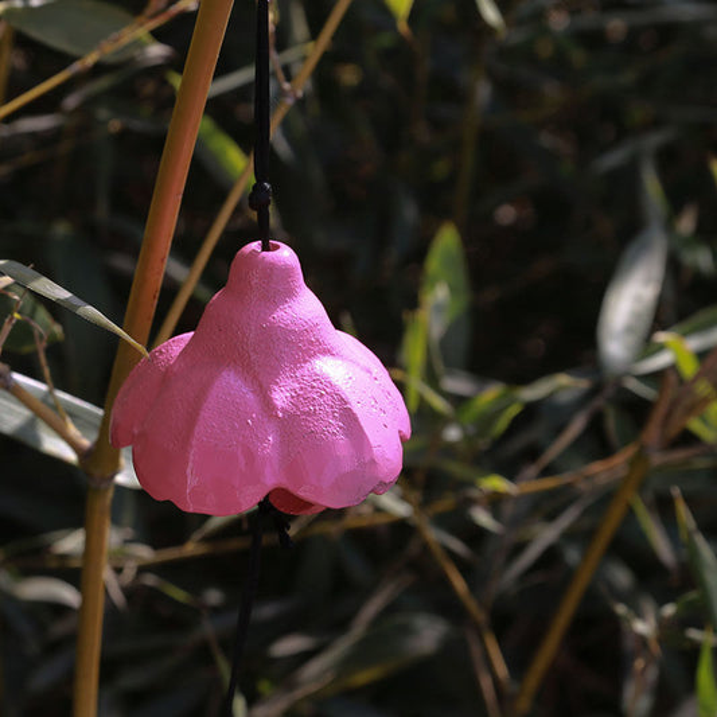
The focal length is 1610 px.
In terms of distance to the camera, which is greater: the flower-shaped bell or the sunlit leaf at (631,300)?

Farther: the sunlit leaf

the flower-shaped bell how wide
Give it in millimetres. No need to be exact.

57 millimeters or so.

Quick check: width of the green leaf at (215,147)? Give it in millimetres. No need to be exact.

About 11 millimeters across.

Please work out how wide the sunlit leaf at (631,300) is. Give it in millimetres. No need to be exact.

I'd estimate 17 millimeters.

